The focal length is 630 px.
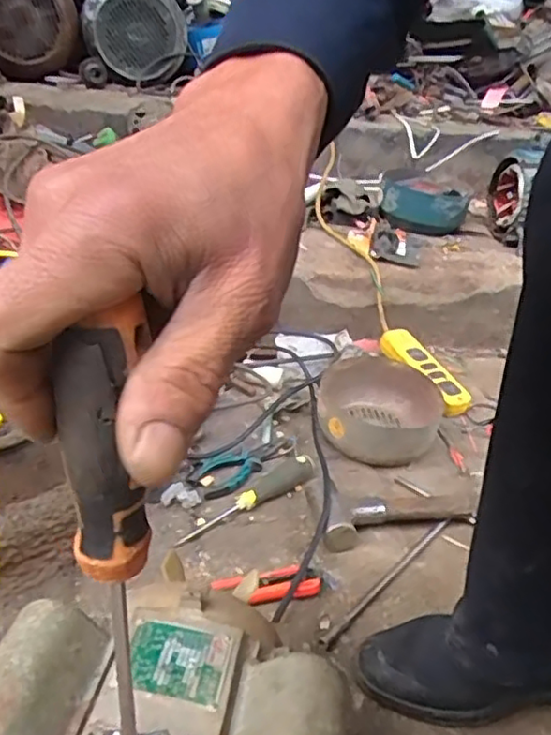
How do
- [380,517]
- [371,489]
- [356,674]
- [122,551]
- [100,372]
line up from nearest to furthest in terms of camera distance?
[100,372], [122,551], [356,674], [380,517], [371,489]

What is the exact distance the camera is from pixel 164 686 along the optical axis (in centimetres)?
37.6

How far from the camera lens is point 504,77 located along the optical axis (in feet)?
6.284

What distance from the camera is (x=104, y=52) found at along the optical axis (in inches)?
61.47

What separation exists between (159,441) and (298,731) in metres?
0.242

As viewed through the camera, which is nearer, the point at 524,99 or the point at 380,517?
the point at 380,517

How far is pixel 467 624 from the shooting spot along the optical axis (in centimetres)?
48.1

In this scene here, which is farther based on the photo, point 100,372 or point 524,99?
point 524,99

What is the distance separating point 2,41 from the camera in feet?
4.950

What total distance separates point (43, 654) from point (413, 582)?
0.445 meters

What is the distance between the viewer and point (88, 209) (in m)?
0.171

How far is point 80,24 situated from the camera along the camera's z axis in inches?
62.17

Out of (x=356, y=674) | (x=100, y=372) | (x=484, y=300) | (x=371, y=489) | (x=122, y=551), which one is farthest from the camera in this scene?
(x=484, y=300)

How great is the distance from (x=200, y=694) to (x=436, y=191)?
3.996 ft

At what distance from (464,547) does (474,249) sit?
75.5 cm

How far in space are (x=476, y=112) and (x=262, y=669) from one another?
6.011ft

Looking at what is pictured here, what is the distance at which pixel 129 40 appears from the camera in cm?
155.2

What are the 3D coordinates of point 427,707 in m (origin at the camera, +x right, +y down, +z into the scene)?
(0.131, 0.291, 0.549)

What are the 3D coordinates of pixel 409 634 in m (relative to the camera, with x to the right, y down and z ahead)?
(0.127, 0.251, 0.600)

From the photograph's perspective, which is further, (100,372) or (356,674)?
(356,674)

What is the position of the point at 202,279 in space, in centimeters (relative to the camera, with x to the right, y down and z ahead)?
(-2.2, -2.7, 19.1)

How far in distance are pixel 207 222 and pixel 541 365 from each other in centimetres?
22.2

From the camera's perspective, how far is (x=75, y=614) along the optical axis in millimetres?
392
